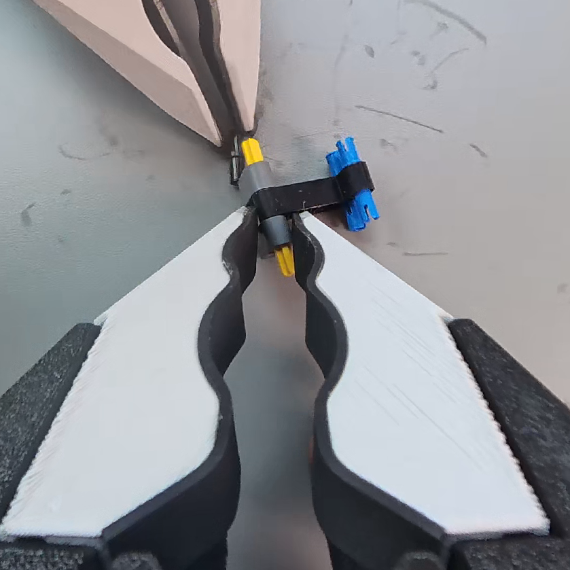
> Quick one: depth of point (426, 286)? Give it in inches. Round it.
about 6 in
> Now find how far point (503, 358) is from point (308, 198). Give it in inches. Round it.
about 3 in
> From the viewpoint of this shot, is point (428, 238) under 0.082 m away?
no
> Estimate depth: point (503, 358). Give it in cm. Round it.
about 9 cm
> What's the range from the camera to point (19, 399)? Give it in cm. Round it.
about 8 cm
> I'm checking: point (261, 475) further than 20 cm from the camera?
no
